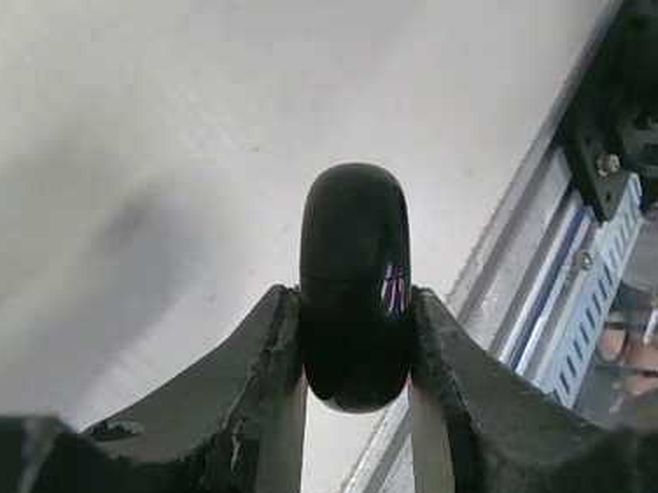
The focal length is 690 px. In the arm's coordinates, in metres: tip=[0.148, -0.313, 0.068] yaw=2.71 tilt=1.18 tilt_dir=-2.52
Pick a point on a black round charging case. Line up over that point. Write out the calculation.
Black round charging case: pixel (357, 287)
Where the gripper would land: (210, 291)
Offset right in the picture ≈ -0.024 m (as if seen from straight overhead; perspective puts the point's pixel right of the landing spot)
Offset up in the picture ≈ 0.004 m
Picture right, in the arm's axes = (cos(yaw), sin(yaw)) = (cos(2.71), sin(2.71)) = (-0.908, 0.418)
Picture up, in the arm's axes = (-sin(yaw), cos(yaw)) = (-0.418, -0.908)
Move = offset right × picture right + offset up × picture up = -0.024 × (-0.908, 0.418) + 0.004 × (-0.418, -0.908) = (0.020, -0.014) m
New position = tip + move = (0.148, -0.313) + (0.020, -0.014) = (0.168, -0.327) m
Length of the move = √(0.020² + (-0.014)²) = 0.024 m
Lined up to begin with (within 0.02 m)? 0.024 ≥ 0.02, so no
